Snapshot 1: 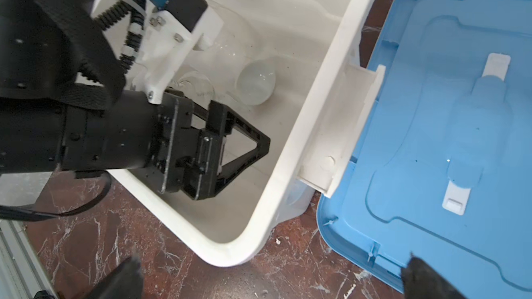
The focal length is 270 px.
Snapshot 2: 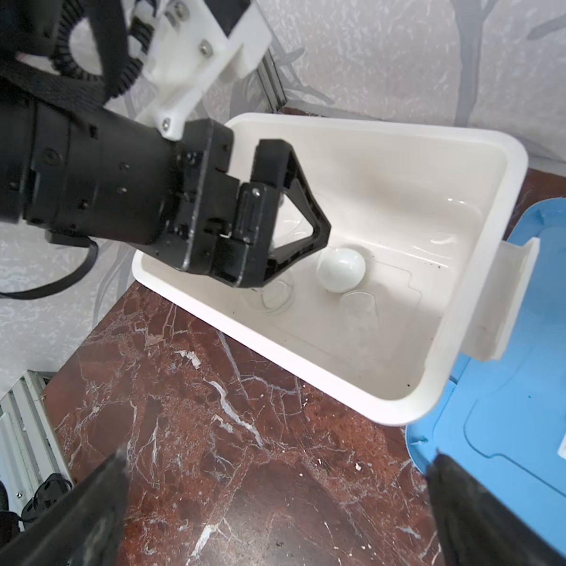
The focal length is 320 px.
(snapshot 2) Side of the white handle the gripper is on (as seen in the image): left
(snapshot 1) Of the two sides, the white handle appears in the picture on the right.
